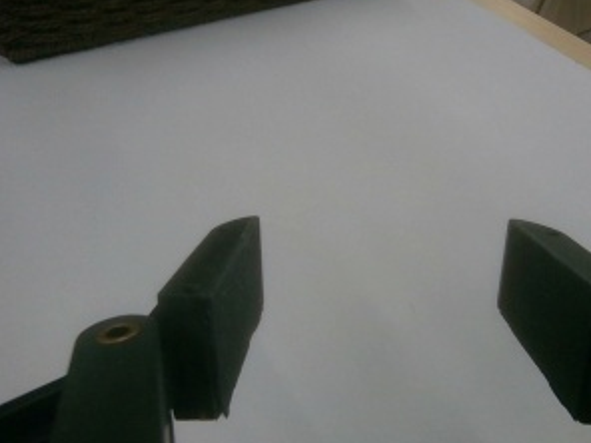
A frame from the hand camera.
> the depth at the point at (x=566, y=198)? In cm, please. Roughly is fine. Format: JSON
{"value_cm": 27}
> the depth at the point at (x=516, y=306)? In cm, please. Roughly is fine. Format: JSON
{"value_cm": 9}
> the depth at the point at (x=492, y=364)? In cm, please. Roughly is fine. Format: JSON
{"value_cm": 20}
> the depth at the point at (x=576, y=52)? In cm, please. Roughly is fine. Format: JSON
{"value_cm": 43}
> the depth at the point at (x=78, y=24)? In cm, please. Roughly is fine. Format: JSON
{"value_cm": 34}
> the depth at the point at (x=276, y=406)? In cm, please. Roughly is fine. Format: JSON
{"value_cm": 19}
